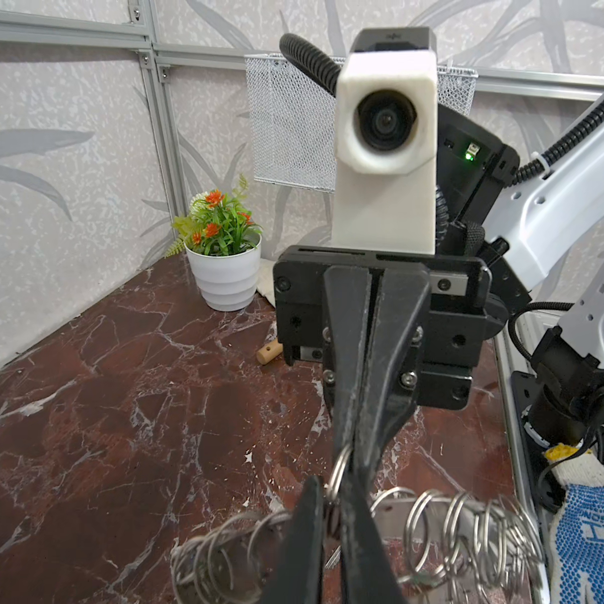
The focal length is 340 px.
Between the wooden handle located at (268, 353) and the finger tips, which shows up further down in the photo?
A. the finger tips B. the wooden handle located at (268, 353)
A.

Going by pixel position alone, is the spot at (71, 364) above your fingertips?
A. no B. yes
B.

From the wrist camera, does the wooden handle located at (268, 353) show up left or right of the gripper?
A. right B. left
B.

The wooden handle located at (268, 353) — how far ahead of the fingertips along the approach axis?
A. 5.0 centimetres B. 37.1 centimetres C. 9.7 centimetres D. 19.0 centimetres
B.

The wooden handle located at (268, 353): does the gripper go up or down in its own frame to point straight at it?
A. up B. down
B.

